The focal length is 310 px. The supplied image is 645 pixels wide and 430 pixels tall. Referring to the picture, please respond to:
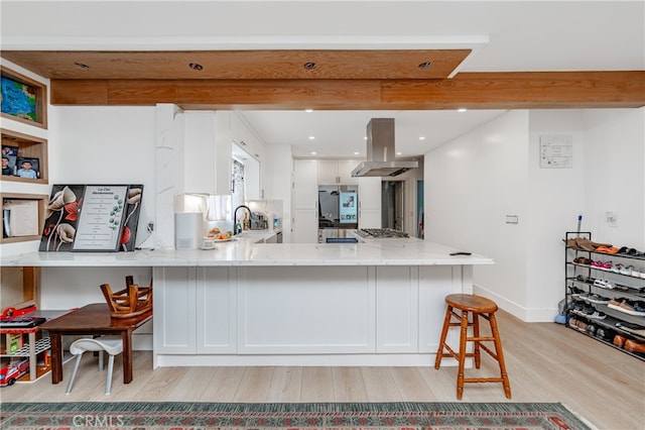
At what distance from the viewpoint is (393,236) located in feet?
13.2

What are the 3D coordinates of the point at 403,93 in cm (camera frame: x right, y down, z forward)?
(70, -105, 271)

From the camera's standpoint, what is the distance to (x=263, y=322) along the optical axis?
2.49 m

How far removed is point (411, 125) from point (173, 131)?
3043mm

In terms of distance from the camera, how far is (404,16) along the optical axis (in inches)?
74.7

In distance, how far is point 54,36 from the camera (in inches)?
82.8

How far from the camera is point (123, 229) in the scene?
8.82ft

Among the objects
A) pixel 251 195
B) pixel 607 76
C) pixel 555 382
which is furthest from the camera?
pixel 251 195

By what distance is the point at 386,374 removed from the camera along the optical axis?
7.76 ft

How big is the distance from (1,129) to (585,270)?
550cm

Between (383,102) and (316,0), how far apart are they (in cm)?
113

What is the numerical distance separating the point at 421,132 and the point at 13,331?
495 centimetres

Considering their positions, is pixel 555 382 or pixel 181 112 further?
pixel 181 112

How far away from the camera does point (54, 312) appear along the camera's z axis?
102 inches

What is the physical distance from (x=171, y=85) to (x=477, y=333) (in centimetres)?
316

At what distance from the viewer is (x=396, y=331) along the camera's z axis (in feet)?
8.16

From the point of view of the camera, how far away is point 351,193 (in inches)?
267

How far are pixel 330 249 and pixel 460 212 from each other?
3.25 m

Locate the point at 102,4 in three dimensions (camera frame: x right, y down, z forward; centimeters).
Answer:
(-125, -119, 178)

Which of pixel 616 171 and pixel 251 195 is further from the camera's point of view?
pixel 251 195

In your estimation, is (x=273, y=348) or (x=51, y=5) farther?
(x=273, y=348)

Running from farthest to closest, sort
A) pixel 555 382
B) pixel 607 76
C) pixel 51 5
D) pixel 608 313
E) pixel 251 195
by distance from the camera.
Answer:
pixel 251 195 > pixel 608 313 > pixel 607 76 > pixel 555 382 > pixel 51 5

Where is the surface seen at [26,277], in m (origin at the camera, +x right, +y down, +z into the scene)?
(-2.48, 0.52, 2.63)
